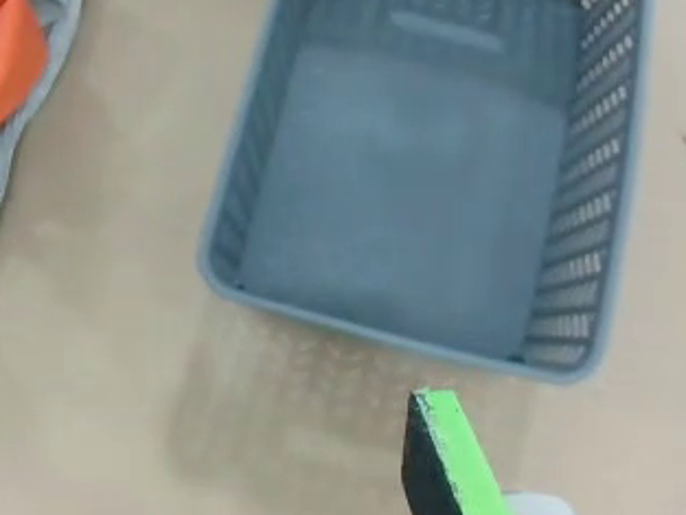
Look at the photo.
point 93,3 observed depth ... 0.551 m
depth of point 82,143 ... 0.536 m
point 557,209 depth ... 0.540 m
